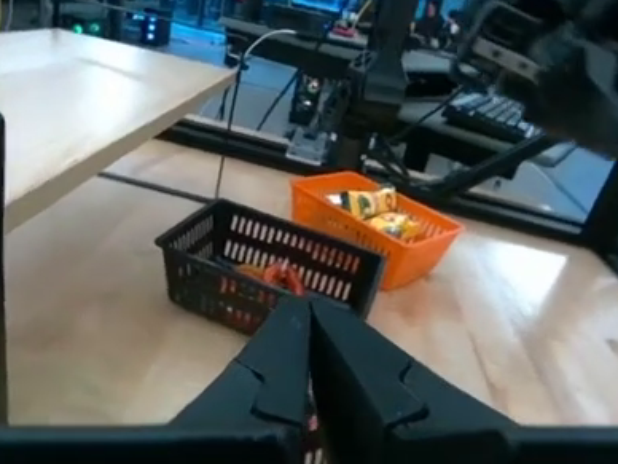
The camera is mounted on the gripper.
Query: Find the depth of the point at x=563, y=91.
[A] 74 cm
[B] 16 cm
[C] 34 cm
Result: C
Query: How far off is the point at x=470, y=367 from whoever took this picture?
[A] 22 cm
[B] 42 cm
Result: B
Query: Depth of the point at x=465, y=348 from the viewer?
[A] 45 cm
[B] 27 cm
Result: A
